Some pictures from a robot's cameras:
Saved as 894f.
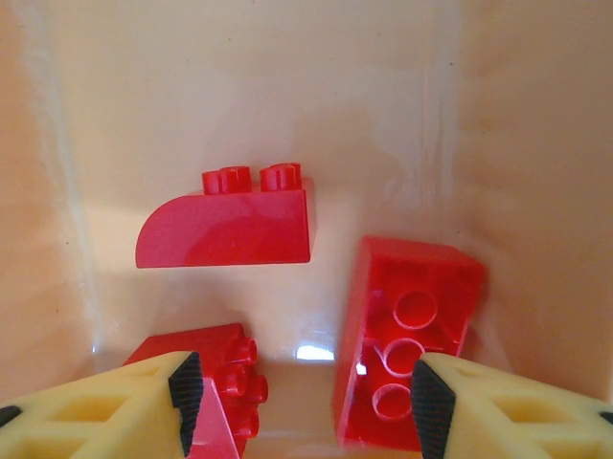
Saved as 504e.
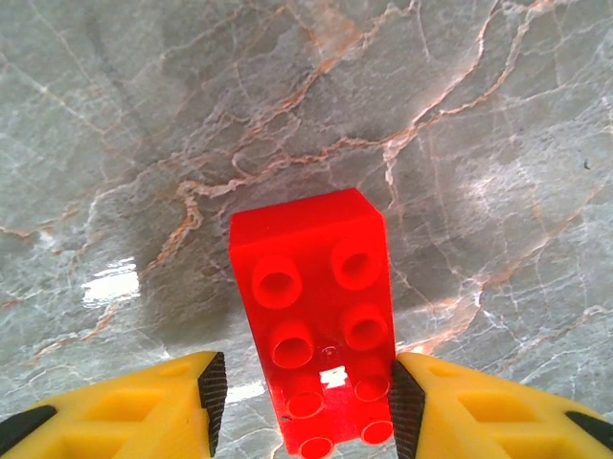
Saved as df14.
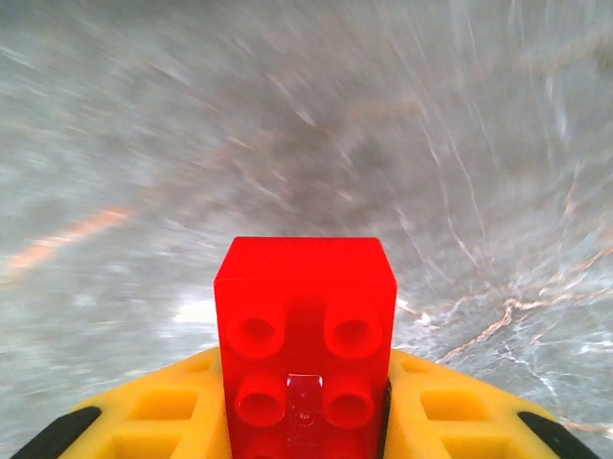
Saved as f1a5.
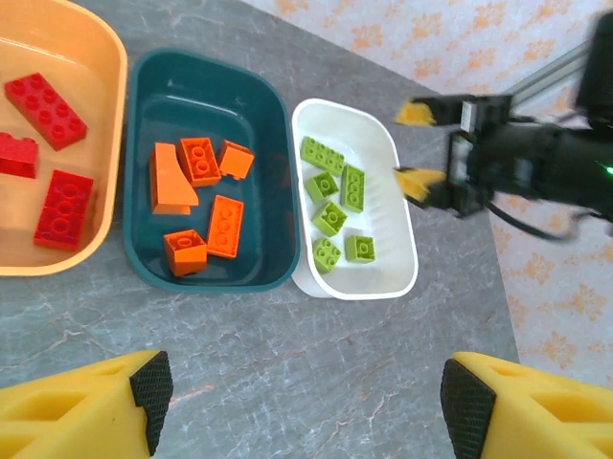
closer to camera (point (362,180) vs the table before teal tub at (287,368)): The table before teal tub at (287,368)
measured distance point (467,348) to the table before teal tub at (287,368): 313 mm
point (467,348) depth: 567 mm
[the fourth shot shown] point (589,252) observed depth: 608 mm
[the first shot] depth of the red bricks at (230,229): 99 mm
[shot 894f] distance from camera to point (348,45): 113 mm
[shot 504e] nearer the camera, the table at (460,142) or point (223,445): The table at (460,142)
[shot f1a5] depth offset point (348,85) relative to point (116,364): 520 mm
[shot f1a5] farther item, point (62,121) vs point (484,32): Point (484,32)
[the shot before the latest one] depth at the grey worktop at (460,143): 132 mm
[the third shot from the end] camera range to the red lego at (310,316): 79 mm
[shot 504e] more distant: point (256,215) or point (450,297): Point (450,297)
